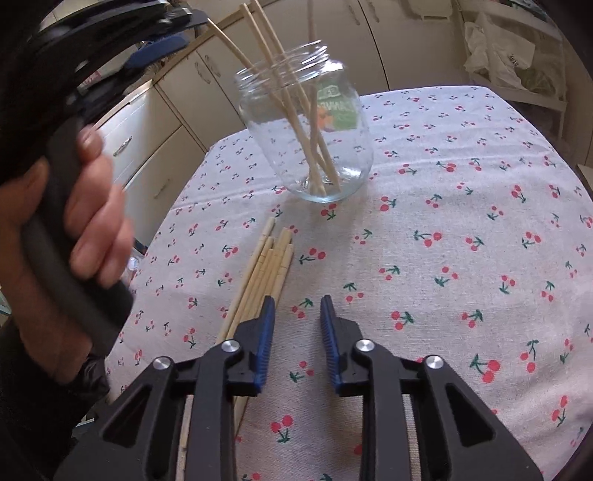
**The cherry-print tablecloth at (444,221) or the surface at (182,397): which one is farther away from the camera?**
The cherry-print tablecloth at (444,221).

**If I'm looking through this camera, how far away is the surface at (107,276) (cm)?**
Approximately 7.6 cm.

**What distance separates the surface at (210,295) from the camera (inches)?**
Approximately 6.8 in.

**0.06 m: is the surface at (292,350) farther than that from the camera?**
Yes.

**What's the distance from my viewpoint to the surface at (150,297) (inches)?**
Approximately 8.0 in.

